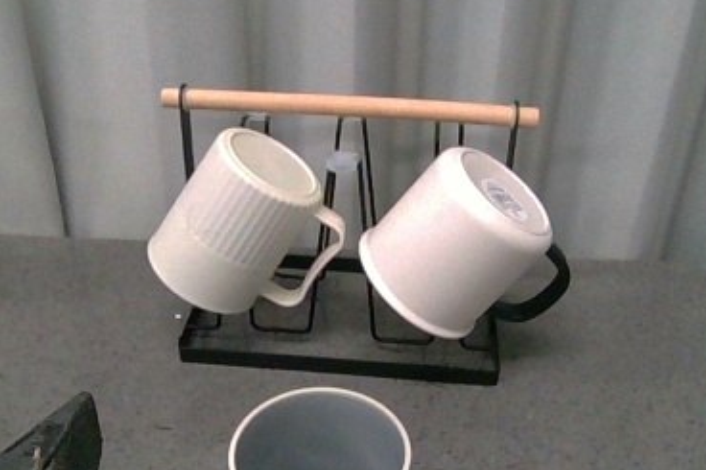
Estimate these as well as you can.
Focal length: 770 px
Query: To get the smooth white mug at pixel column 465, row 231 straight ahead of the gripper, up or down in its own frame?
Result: Down
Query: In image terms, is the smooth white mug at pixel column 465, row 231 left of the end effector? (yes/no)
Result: No
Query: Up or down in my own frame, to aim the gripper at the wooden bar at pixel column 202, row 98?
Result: Down
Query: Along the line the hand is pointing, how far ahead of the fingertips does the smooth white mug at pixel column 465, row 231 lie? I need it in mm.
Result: About 305 mm
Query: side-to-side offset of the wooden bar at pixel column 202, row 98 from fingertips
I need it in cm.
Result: Left by 10.0 cm
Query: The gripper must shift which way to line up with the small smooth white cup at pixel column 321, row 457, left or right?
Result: Left
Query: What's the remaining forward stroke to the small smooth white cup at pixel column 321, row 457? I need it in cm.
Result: About 21.4 cm
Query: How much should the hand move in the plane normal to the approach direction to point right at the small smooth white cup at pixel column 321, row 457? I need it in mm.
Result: Left by 17 mm and down by 229 mm
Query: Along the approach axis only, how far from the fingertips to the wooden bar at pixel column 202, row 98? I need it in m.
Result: About 0.416 m
